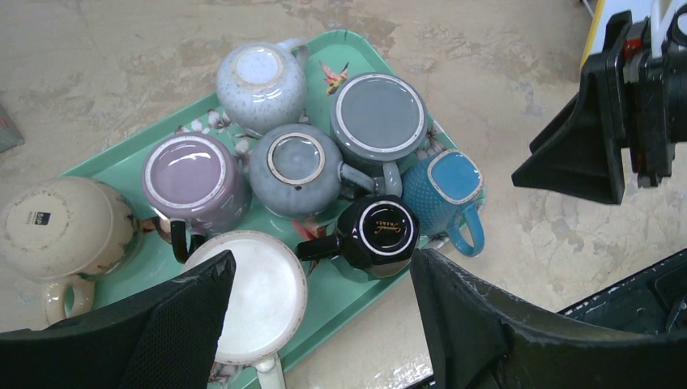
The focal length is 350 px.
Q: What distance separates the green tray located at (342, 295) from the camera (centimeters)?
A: 38.3 cm
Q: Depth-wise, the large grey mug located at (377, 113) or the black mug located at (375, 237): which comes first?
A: the black mug
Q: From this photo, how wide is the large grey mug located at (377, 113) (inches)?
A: 3.7 in
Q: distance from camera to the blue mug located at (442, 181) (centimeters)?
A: 32.0 cm
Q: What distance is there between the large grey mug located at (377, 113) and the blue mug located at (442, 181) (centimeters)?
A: 9.8 cm
